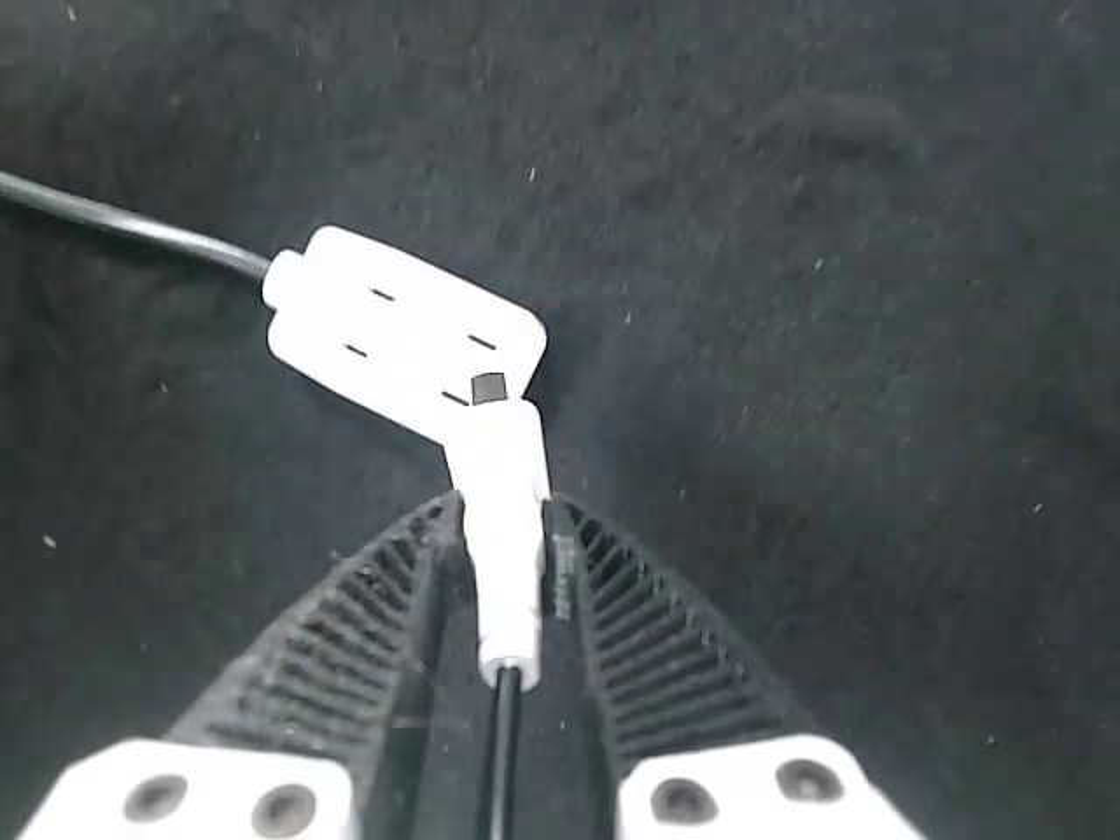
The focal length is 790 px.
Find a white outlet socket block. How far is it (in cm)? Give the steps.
Pixel: (391, 331)
Opposite edges: (360, 405), (428, 265)
Apparent size = √((428 - 360)² + (405 - 265)²) = 156 px
Physical size ≈ 3.0 cm
Depth = focal length × physical size / apparent size = 790 × 3.0 / 156 = 15.2 cm
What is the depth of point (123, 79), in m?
0.173
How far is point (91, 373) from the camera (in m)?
0.172
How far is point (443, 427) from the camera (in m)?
0.155
